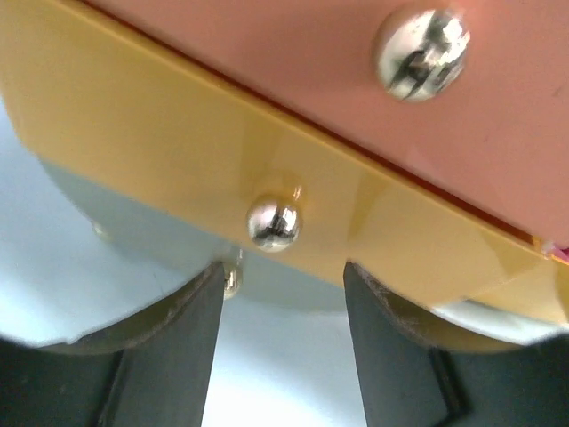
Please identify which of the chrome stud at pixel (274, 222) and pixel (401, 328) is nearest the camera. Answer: Pixel (401, 328).
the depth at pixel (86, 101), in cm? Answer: Approximately 12.4 centimeters.
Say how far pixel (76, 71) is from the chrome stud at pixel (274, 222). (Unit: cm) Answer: I get 8.6 centimeters.
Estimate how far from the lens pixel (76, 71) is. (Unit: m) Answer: 0.115 meters from the camera.
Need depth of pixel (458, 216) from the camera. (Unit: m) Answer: Depth: 0.132 meters.
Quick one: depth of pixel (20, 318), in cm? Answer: The camera is 18.8 centimeters from pixel (20, 318).
